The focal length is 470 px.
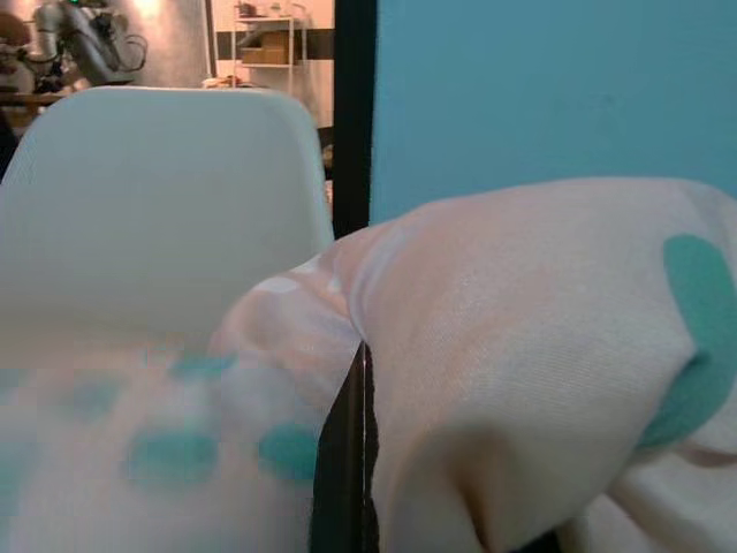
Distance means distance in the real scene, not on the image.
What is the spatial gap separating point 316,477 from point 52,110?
35.1 cm

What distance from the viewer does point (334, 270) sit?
0.123m

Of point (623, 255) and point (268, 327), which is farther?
point (268, 327)

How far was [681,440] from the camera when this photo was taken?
6.3 centimetres

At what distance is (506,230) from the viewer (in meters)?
0.066

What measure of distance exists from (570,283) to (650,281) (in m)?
0.011

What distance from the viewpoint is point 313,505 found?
0.066 meters

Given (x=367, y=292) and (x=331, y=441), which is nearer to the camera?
(x=331, y=441)

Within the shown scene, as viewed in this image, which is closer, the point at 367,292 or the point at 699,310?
the point at 699,310

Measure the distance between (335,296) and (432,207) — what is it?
37 millimetres

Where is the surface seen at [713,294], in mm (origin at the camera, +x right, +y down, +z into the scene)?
(46, 3, 62)

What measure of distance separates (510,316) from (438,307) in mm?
11

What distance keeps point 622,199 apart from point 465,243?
24 mm

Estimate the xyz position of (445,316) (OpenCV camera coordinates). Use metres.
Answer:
(0.010, 0.006, 0.063)

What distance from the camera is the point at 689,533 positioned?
0.062m

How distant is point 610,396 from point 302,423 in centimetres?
7.3

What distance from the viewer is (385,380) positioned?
71 mm

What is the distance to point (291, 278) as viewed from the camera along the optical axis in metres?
0.130

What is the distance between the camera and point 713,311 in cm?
6.1

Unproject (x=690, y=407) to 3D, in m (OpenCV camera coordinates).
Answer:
(0.042, 0.018, 0.061)

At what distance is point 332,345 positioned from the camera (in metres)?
0.110
